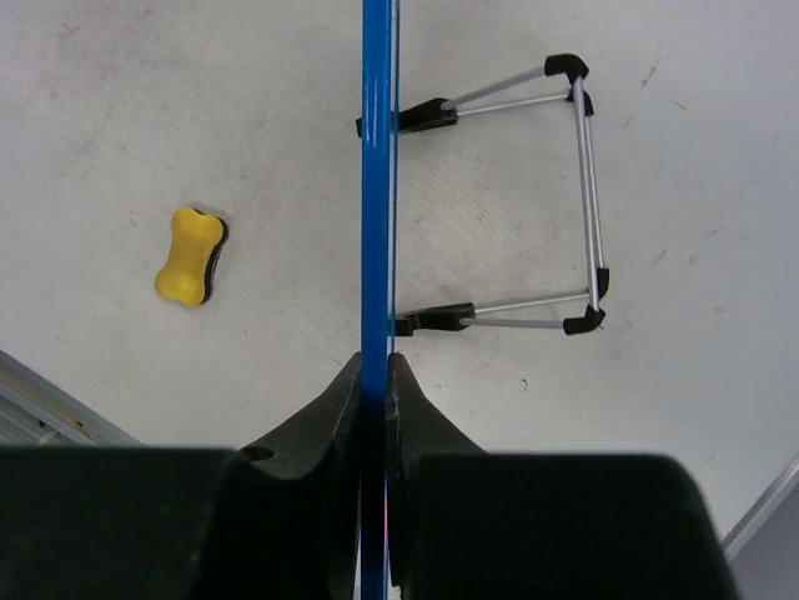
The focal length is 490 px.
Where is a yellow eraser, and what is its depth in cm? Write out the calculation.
Pixel: (190, 256)
Opposite edges: (178, 301), (203, 212)
Size in pixels = √((203 - 178)² + (301 - 212)²) = 92 px
Real size ≈ 7.1 cm
Distance from the camera = focal length · real size / size in pixels = 490 · 7.1 / 92 = 37.8 cm
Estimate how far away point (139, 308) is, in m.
0.396
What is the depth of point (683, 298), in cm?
37.7
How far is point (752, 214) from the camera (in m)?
0.367
